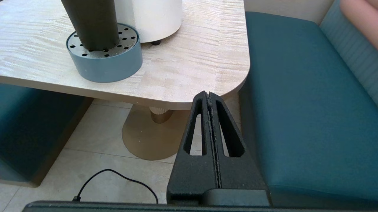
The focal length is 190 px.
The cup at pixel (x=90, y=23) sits 277 millimeters from the camera.
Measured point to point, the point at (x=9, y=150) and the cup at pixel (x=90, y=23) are 699 millimeters apart.
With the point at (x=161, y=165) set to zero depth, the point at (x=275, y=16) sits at 233 millimeters.
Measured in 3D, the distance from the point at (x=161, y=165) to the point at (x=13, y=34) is 770 millimeters.
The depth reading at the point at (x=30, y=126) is 748 millimeters.
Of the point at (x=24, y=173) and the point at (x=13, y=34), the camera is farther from the point at (x=24, y=173).
